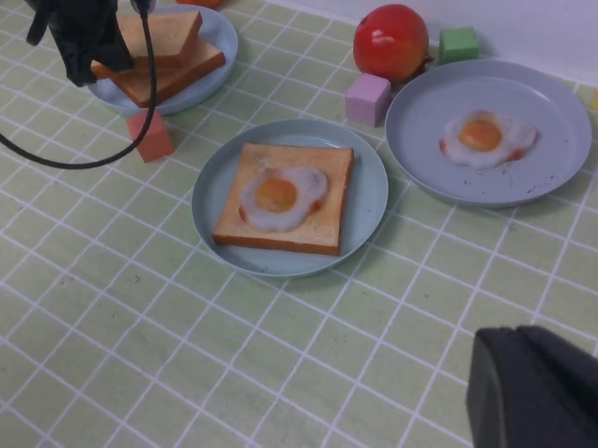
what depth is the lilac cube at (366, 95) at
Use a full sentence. The lilac cube at (366, 95) lies at roughly 56.8 centimeters from the camera.
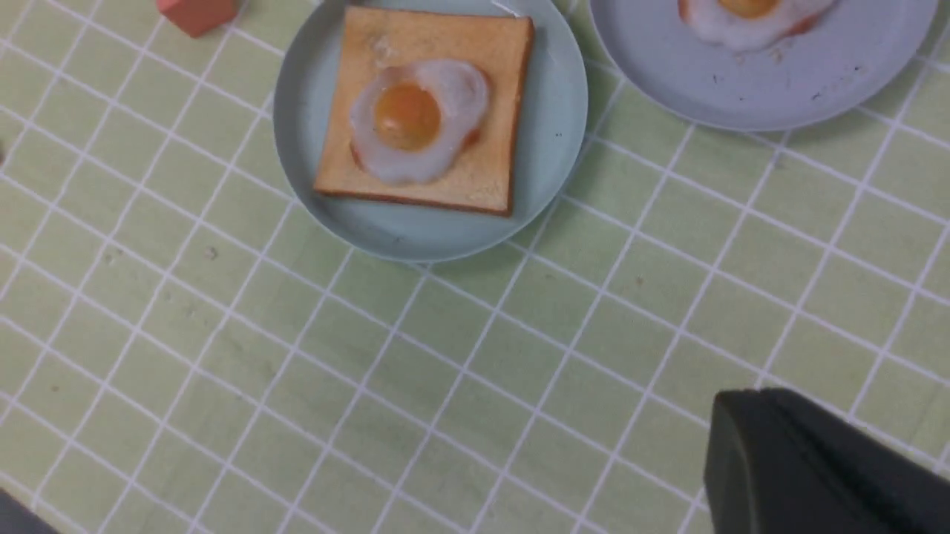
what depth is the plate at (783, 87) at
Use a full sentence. The plate at (783, 87) lies at roughly 38.1 centimeters from the camera.
